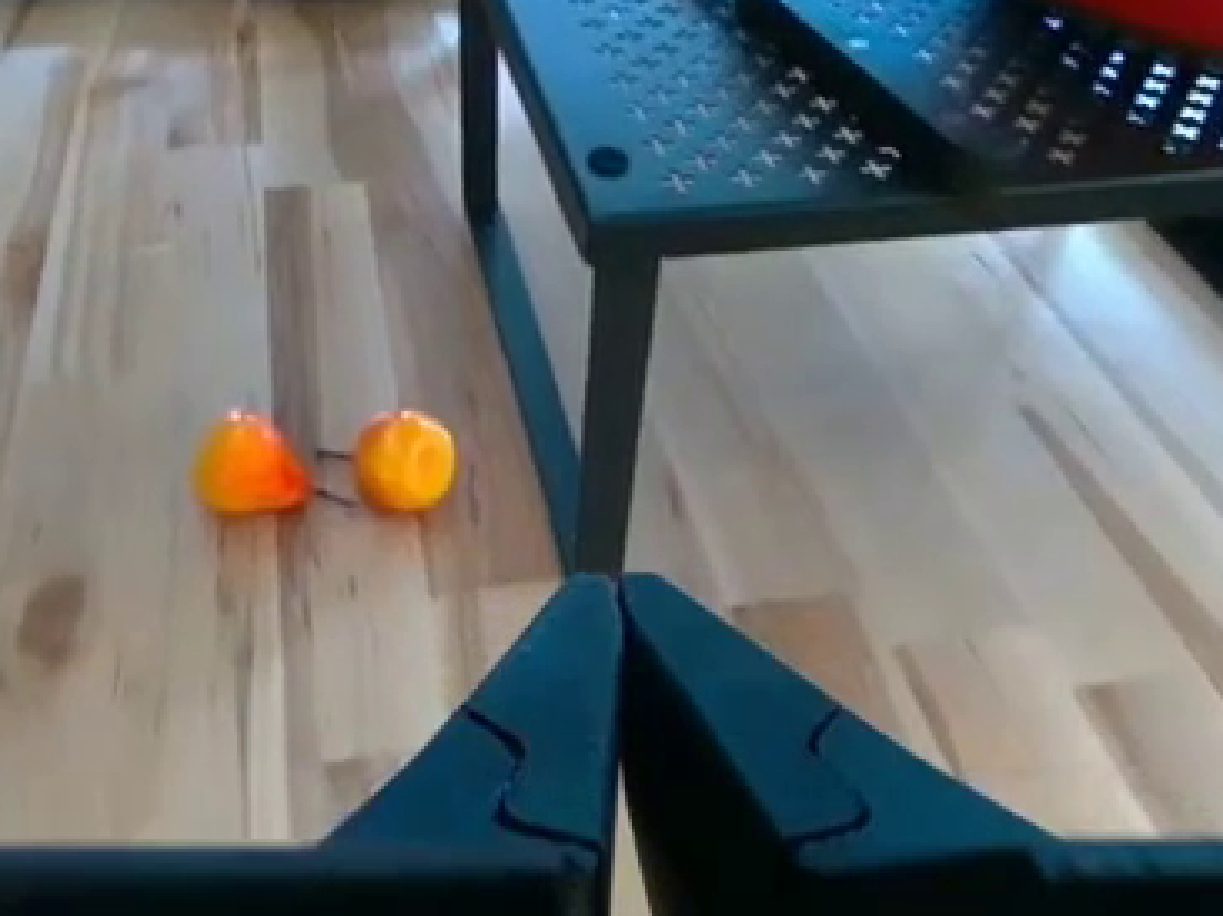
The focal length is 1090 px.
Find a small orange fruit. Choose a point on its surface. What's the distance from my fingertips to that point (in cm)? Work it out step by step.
Where the fingertips would meet: pixel (631, 609), depth ≈ 10.9 cm
Small orange fruit: pixel (405, 456), depth ≈ 33.5 cm
Forward = object depth − fingertip depth = 33.5 − 10.9 = 22.6 cm
Right of the fingertips ≈ -4.8 cm
Down from the fingertips ≈ -0.9 cm
Distance = √(forward² + right² + down²) = √(22.6² + (-4.8)² + (-0.9)²) = 23.1 cm
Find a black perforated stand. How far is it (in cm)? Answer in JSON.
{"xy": [710, 155], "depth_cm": 25.3}
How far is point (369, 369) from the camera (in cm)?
39.7
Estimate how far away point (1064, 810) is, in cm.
28.5
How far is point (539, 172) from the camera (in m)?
0.496
